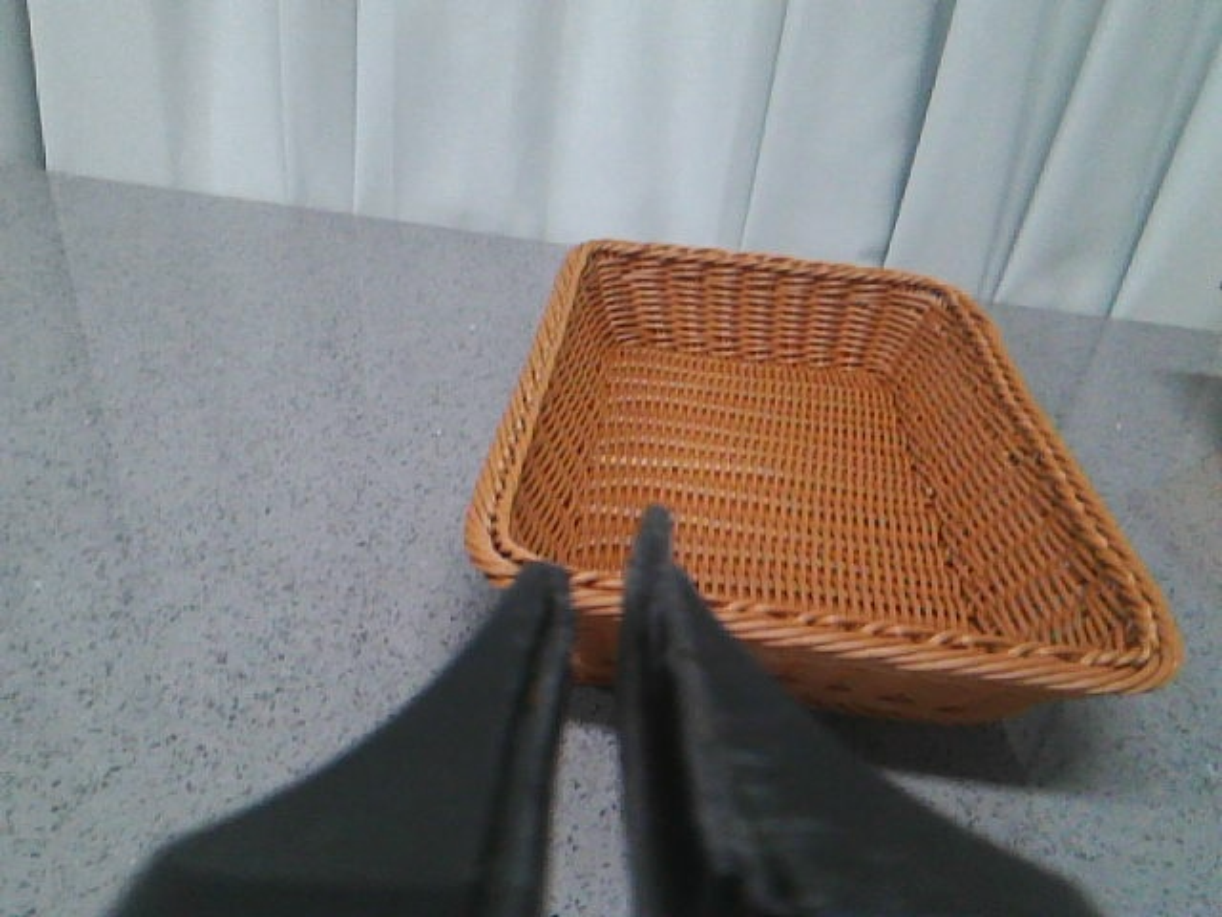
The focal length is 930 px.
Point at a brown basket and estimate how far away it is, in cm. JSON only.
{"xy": [892, 526], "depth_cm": 44.6}
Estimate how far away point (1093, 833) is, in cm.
31.9
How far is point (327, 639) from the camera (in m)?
0.36
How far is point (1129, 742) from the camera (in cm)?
35.7
